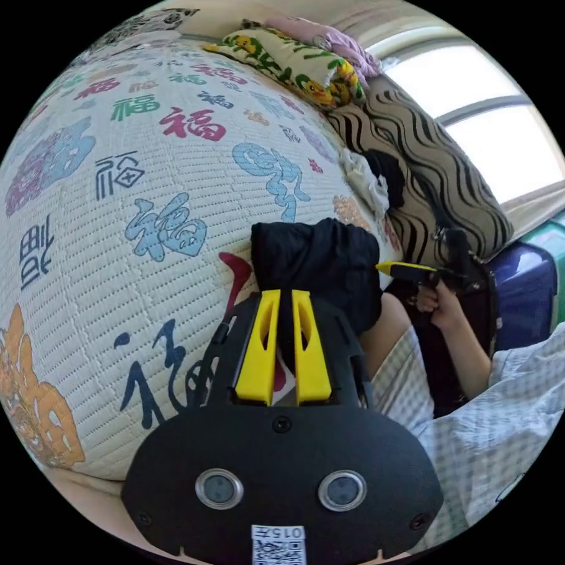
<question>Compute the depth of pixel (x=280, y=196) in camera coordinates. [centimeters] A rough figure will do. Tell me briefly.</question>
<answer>In camera coordinates, pixel (x=280, y=196) has a depth of 28 cm.</answer>
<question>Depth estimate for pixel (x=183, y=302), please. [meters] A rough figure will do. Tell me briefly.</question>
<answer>The camera is separated from pixel (x=183, y=302) by 0.16 m.</answer>
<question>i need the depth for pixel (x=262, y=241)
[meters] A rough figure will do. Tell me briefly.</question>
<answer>Relative to the camera, pixel (x=262, y=241) sits at a depth of 0.19 m.</answer>
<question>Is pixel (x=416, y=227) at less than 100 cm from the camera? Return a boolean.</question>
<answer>true</answer>
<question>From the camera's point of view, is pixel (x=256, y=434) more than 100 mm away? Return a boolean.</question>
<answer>false</answer>
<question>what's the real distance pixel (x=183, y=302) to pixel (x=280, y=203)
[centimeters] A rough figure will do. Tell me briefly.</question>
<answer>The real-world distance between pixel (x=183, y=302) and pixel (x=280, y=203) is approximately 21 cm.</answer>
